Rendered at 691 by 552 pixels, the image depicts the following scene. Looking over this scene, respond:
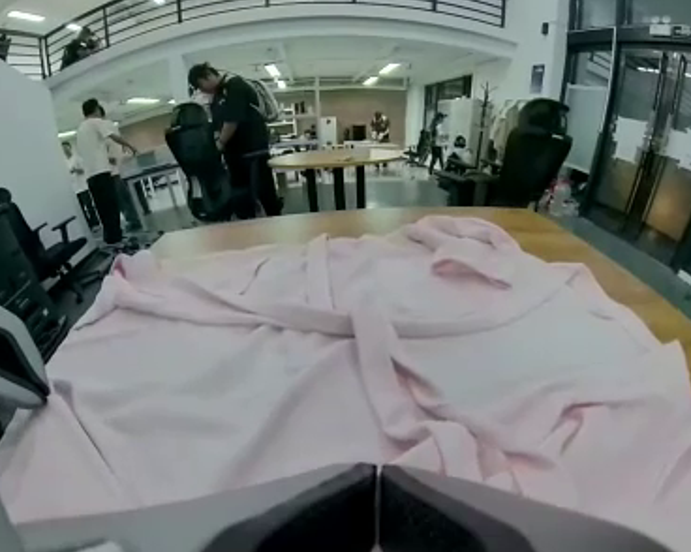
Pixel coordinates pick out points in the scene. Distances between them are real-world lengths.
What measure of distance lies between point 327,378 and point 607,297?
1.399 ft

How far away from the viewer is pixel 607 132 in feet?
8.920

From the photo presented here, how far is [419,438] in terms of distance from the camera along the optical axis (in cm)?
17.2

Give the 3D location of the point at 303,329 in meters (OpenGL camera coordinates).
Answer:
(-0.046, -0.057, -0.303)

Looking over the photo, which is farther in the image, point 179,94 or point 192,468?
point 179,94

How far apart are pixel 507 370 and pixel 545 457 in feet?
0.305

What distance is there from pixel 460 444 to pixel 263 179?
7.478 feet

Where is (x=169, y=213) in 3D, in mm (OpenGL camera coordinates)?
(-2790, 1066, -4267)

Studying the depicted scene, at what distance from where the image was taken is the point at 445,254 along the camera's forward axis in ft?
1.412

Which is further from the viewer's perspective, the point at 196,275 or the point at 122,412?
the point at 196,275

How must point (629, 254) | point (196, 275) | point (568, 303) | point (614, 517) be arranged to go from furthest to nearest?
point (629, 254) → point (196, 275) → point (568, 303) → point (614, 517)

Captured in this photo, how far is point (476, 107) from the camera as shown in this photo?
14.607 ft

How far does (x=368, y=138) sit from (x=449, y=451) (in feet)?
22.353

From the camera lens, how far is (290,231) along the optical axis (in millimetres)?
602

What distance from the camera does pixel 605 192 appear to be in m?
2.902

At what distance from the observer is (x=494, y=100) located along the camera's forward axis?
4.358m

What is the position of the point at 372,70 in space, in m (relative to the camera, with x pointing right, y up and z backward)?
(0.463, 4.353, -5.464)

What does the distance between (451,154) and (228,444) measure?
216.67 inches

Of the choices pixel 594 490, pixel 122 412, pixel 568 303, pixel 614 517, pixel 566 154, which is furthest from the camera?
pixel 566 154

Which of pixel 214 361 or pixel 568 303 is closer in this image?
pixel 214 361

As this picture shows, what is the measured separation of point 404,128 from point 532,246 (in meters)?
6.548

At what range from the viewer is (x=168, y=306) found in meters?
0.362

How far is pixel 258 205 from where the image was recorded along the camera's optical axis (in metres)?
2.245
